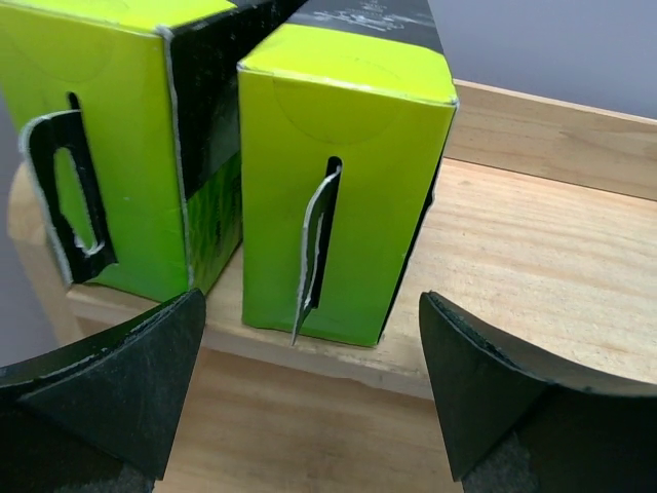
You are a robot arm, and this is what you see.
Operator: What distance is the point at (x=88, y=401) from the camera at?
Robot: around 7.6 centimeters
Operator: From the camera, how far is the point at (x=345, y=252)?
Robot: around 12.2 centimeters
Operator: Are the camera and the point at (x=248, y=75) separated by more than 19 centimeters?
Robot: no
